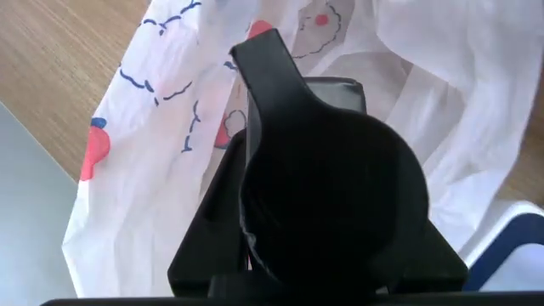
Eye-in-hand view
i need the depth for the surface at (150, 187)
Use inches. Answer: 6.3 in
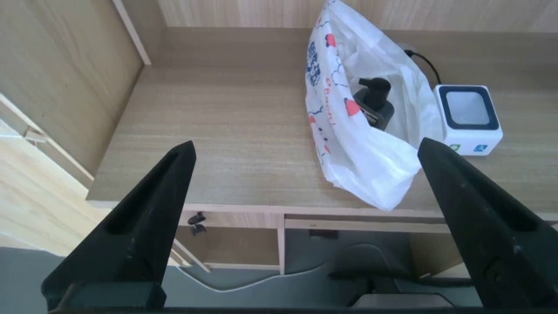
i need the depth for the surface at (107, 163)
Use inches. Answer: 19.3 in
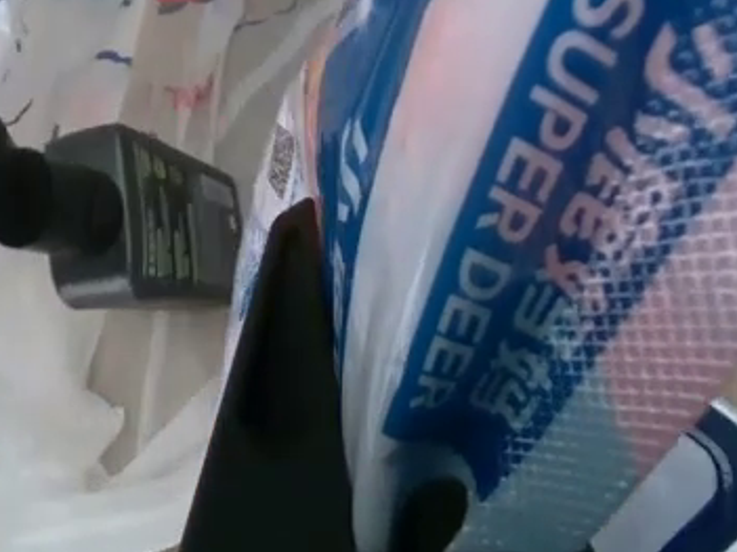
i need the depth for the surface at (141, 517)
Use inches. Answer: 8.9 in
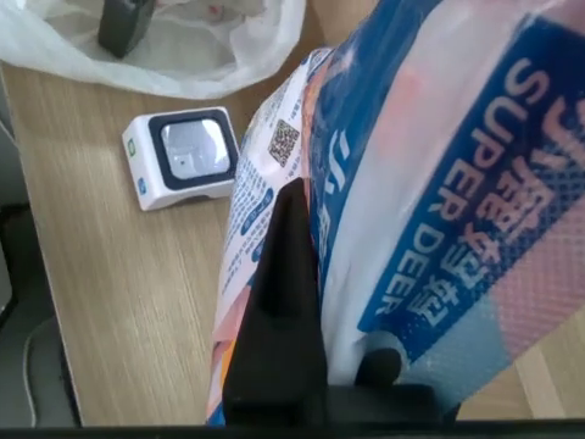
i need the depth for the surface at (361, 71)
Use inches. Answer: 2.7 in
